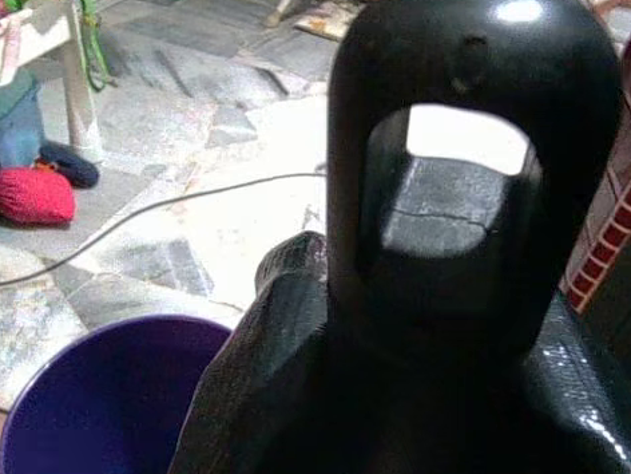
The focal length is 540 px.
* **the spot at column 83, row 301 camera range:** 105.7 cm
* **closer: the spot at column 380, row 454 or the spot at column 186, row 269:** the spot at column 380, row 454
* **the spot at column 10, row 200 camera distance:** 114.9 cm
